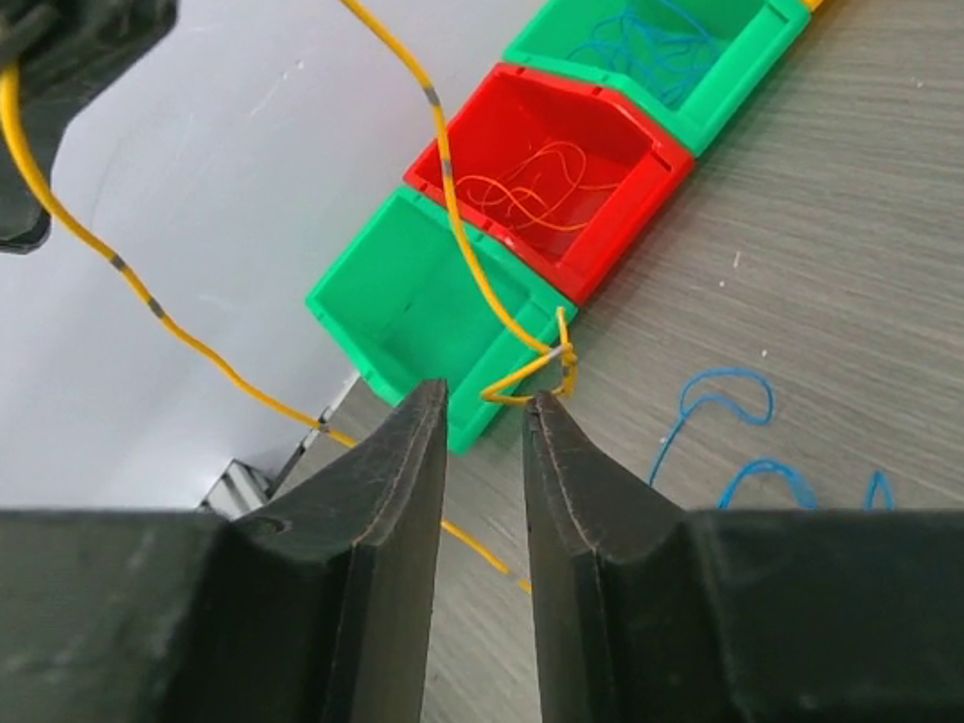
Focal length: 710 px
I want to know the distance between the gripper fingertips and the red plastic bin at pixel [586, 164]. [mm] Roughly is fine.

418 mm.

